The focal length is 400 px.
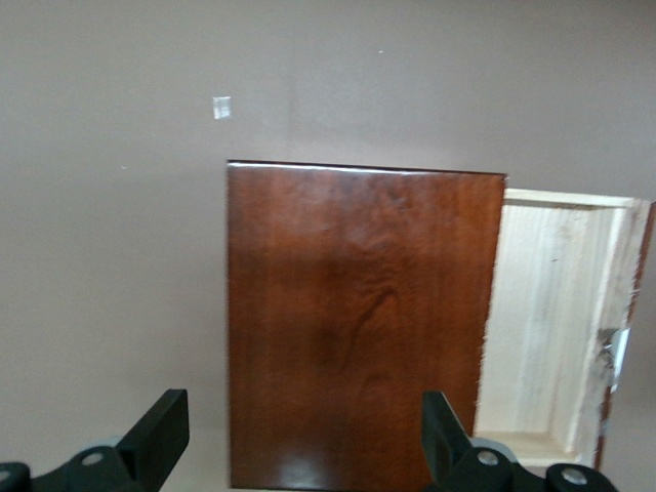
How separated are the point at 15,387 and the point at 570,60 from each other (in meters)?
0.957

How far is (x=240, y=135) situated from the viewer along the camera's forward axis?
55.5cm

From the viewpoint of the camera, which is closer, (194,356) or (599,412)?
(599,412)

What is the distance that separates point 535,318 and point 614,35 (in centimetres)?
40.0

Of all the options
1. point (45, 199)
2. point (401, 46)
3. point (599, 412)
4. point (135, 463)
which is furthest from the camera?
point (45, 199)

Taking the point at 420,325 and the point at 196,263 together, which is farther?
the point at 196,263

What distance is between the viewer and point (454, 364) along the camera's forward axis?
0.394 m

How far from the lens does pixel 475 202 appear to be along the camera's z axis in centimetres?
36.5

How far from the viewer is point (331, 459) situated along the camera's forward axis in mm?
414

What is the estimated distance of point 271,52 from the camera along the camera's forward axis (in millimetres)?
535

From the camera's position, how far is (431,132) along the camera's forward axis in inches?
21.86

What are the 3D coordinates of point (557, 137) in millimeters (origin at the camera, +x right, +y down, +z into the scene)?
(319, -159, 557)

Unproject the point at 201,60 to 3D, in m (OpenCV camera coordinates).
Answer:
(-0.176, -0.257, 0.536)

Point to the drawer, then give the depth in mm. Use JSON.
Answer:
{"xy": [543, 318], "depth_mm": 488}

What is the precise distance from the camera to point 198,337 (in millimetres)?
610

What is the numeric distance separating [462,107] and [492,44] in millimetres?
89

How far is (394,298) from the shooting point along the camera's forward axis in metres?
0.382

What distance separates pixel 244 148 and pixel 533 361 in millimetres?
476
